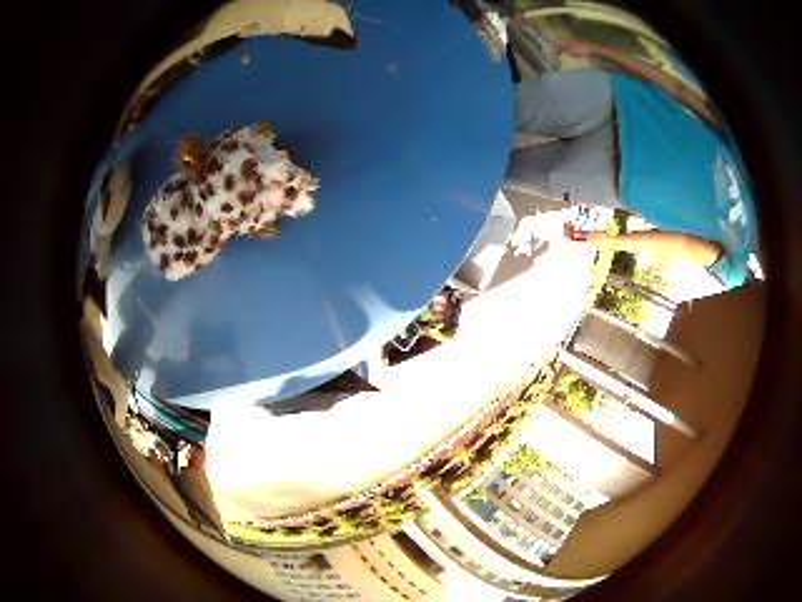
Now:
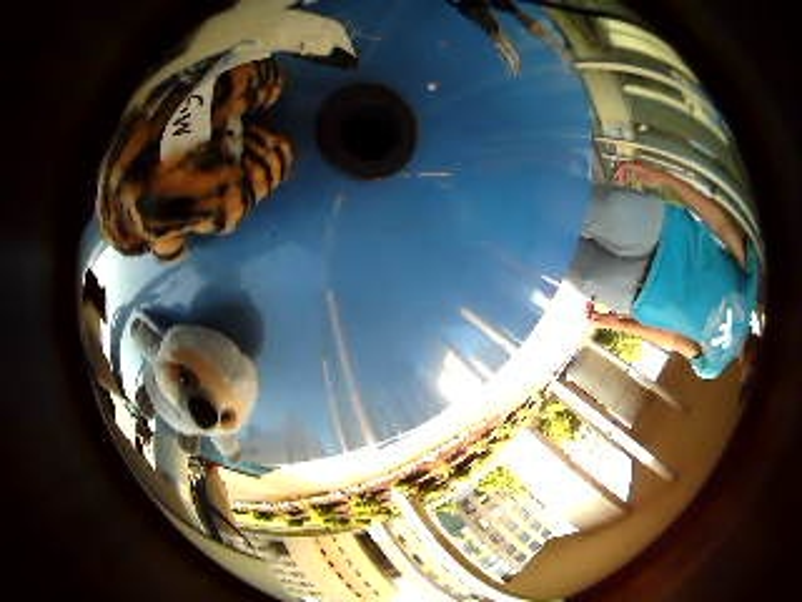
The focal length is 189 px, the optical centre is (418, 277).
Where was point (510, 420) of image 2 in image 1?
[523, 397]
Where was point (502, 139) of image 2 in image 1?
out of view
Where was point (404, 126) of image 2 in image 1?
out of view
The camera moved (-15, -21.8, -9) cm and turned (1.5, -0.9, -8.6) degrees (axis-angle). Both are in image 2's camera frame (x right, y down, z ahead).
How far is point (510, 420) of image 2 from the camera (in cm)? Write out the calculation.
In image 1: (523, 397)
Lens distortion: too large to triangulate
Depth by eye: about 451.6 cm
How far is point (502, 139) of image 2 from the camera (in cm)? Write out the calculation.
In image 1: out of view, so can't triangulate
Depth by eye: about 16.4 cm
